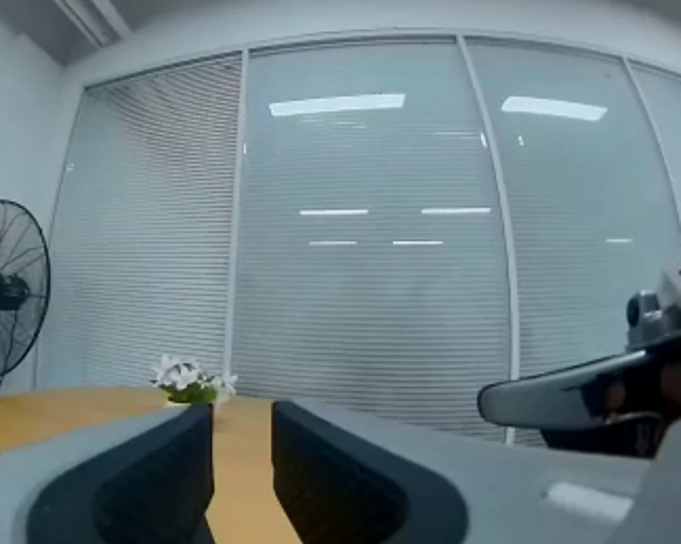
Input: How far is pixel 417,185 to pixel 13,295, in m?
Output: approximately 1.793 meters
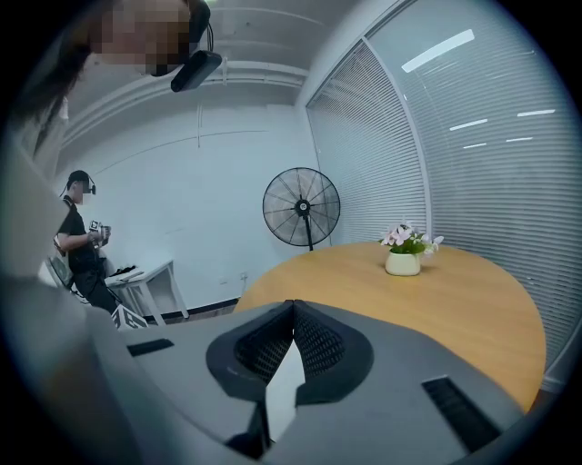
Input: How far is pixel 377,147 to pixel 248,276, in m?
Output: approximately 1.867 meters
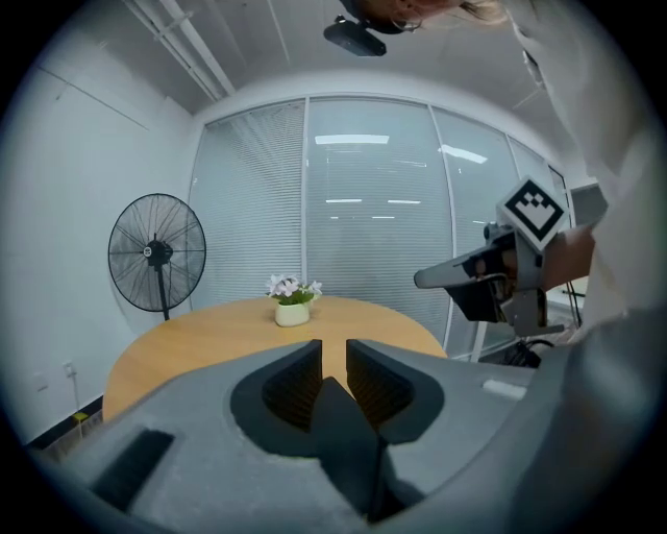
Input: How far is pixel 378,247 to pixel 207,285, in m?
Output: approximately 1.379 meters
